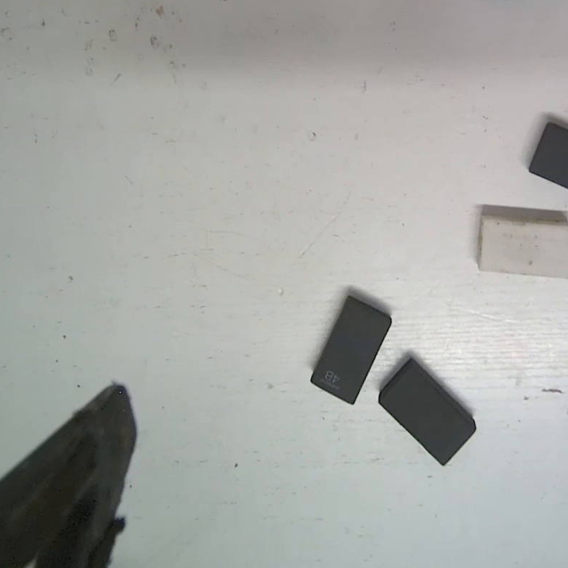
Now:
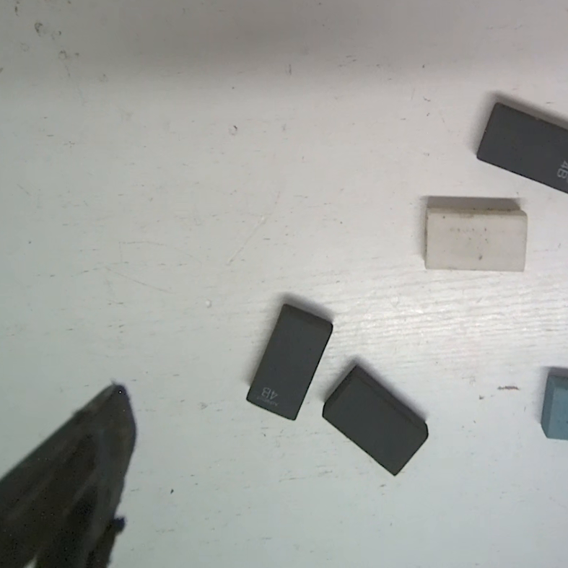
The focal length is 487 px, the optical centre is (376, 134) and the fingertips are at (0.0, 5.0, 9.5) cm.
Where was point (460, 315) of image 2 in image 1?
[509, 317]
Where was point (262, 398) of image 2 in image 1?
[325, 381]
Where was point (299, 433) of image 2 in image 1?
[355, 419]
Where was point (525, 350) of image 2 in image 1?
out of view
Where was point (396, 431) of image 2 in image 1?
[445, 424]
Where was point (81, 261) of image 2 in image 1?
[172, 246]
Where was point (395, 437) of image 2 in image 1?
[444, 430]
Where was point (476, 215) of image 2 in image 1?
[527, 223]
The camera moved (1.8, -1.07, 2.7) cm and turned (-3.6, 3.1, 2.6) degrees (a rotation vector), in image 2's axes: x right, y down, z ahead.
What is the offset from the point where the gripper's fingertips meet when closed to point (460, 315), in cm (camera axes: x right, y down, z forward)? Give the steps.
Match in image 1: (509, 317)
Lens distortion: small
Corrected for the turn = (509, 317) rotated by (3.6, -3.1, -2.6) degrees = (486, 275)
Disparity in y = 275 − 315 = -40 px
Pixels from centre = 275 − 134 = 141 px
Depth = (focal length × move down − pixels from centre × move ahead) / disparity = (487 × (-1.07) − 141 × 2.7) / (-40) = (-521.09 − 380.7) / (-40) = -901.79 / (-40) = 22.5 cm
Right of the camera ≈ 3.9 cm
Down from the camera ≈ 7.9 cm
Offset = (right, down, depth) − fingertips = (3.9, 7.9, 22.5) − (0.0, 5.0, 9.5) = (3.9, 2.9, 13.0) cm
Between the fingers? no
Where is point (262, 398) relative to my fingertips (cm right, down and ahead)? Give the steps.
Match in image 1: (325, 381)
Lens distortion: small
Corrected for the turn = (325, 381) rotated by (3.6, -3.1, -2.6) degrees = (310, 348)
Disparity in y = 348 − 398 = -50 px
Pixels from centre = 348 − 134 = 214 px
Depth = (focal length × move down − pixels from centre × move ahead) / disparity = (487 × (-1.07) − 214 × 2.7) / (-50) = (-521.09 − 577.8) / (-50) = -1098.89 / (-50) = 22.0 cm
Right of the camera ≈ -5.2 cm
Down from the camera ≈ 11.2 cm
Offset = (right, down, depth) − fingertips = (-5.2, 11.2, 22.0) − (0.0, 5.0, 9.5) = (-5.2, 6.2, 12.5) cm
Between the fingers? no
